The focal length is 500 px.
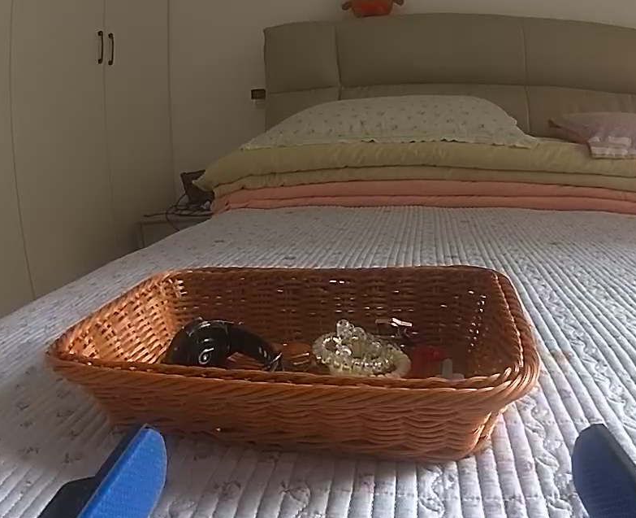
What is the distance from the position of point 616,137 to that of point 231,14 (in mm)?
1583

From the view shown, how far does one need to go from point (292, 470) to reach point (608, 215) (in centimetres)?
105.4

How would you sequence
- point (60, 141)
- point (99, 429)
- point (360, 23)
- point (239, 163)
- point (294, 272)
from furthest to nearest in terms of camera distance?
1. point (360, 23)
2. point (60, 141)
3. point (239, 163)
4. point (294, 272)
5. point (99, 429)

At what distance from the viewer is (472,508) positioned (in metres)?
0.209

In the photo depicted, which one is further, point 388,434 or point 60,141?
point 60,141

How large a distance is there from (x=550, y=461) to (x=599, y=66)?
1.719 meters

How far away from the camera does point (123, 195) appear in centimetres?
180.6

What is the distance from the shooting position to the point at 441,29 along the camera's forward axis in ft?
5.294

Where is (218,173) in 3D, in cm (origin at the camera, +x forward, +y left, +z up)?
(128.7, 26.1, 22.4)

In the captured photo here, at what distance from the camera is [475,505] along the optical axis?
0.212 meters

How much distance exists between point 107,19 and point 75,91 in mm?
337

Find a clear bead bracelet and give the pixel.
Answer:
[358, 355]

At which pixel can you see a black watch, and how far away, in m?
(220, 345), 0.312 m

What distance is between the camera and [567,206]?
3.501ft

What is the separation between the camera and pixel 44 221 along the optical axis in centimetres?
139.7

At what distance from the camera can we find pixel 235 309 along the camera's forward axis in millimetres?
413

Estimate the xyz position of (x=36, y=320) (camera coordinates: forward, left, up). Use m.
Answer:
(0.516, 0.331, -0.065)

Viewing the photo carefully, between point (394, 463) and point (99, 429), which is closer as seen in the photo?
point (394, 463)

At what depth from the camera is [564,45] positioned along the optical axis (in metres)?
1.508
